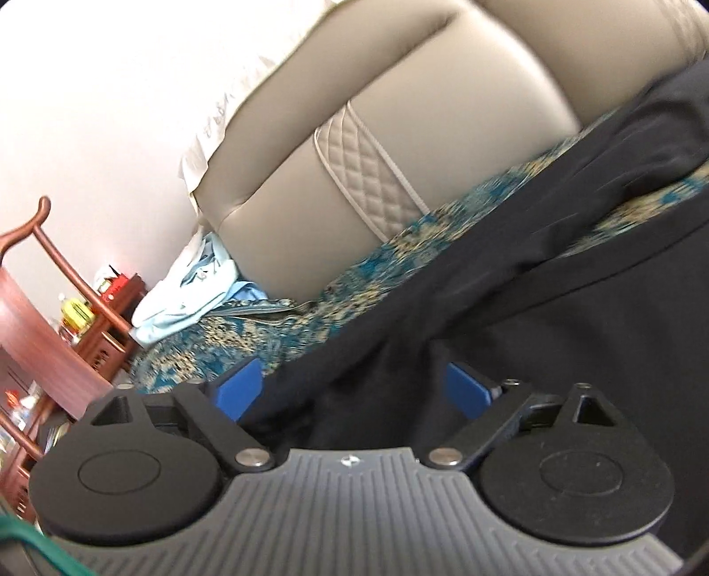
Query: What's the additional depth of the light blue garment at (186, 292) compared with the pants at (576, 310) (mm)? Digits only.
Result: 478
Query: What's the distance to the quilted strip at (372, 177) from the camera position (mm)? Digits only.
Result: 465
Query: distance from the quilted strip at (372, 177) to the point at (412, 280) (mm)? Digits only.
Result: 217
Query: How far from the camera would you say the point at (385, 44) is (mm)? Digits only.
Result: 416
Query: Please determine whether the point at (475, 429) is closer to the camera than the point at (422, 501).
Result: No
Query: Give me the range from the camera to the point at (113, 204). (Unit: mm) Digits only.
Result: 958
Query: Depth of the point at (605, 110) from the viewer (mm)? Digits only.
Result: 329
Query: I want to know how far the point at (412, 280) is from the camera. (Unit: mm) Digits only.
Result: 311
